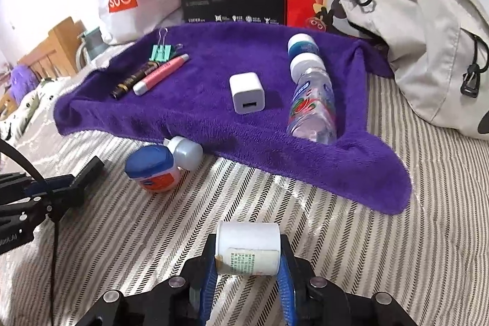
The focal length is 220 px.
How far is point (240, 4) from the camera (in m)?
0.283
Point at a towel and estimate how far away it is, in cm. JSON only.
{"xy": [208, 121], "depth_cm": 14.3}
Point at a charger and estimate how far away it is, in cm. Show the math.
Location: (247, 92)
Edges: (231, 96), (263, 89)
Apparent size = sqrt((263 - 231)**2 + (96 - 89)**2) = 33 px
Real size ~ 2.7 cm
Depth = focal length * real size / apparent size = 220 * 2.7 / 33 = 18.0 cm
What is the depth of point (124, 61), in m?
0.251
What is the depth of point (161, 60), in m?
0.263
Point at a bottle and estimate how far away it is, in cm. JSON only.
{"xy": [313, 103], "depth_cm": 13.9}
